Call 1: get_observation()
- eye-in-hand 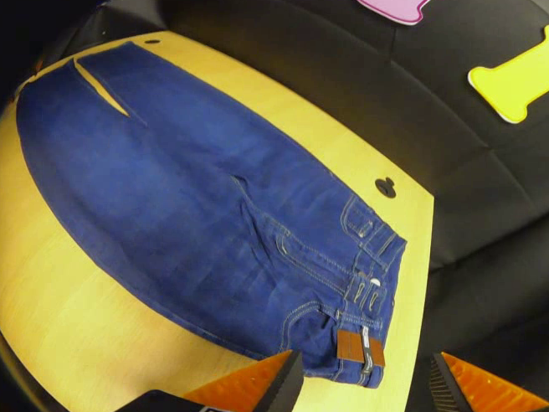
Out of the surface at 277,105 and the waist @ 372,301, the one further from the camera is the surface at 277,105.
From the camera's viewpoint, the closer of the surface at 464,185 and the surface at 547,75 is the surface at 547,75.
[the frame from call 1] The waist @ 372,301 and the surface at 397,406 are 16 cm apart.
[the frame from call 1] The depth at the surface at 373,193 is 46 cm.
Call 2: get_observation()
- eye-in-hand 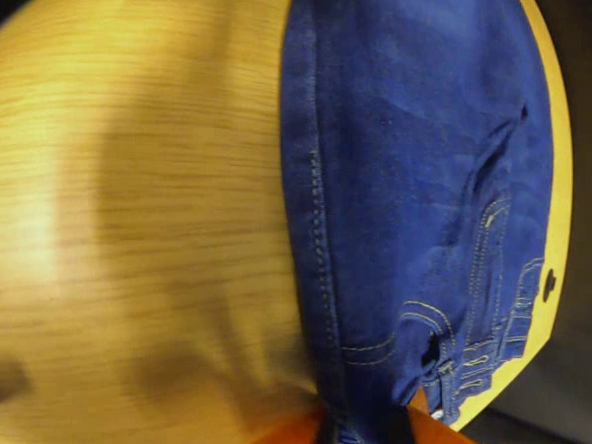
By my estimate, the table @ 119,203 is 8 cm from the camera.
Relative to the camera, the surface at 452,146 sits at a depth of 14 cm.
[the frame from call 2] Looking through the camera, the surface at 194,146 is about 9 cm away.
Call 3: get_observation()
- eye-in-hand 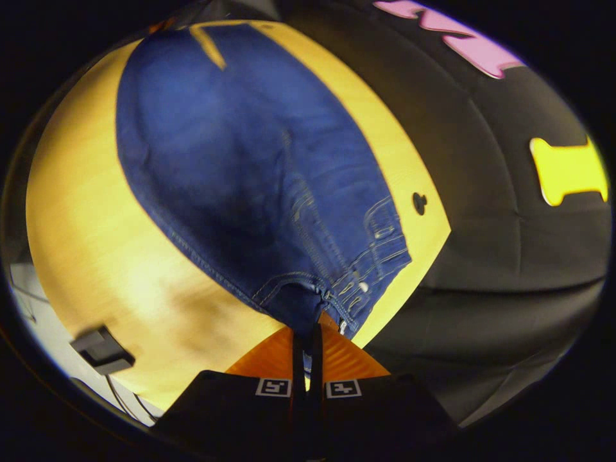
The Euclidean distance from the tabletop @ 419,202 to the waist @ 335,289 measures 28 cm.
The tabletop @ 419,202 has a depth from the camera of 37 cm.
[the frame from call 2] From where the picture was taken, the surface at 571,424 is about 28 cm away.
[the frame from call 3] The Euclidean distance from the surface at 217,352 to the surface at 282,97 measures 37 cm.
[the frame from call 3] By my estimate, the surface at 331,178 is 25 cm from the camera.
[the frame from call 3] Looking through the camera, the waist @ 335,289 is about 23 cm away.
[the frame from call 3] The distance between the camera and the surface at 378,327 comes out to 28 cm.
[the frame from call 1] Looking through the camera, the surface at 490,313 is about 45 cm away.
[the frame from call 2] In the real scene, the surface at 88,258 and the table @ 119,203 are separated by 2 cm, point to point.
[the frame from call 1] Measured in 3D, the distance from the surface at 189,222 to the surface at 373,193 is 33 cm.
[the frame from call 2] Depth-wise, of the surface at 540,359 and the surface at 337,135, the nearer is the surface at 337,135.
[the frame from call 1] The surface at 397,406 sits 20 cm from the camera.
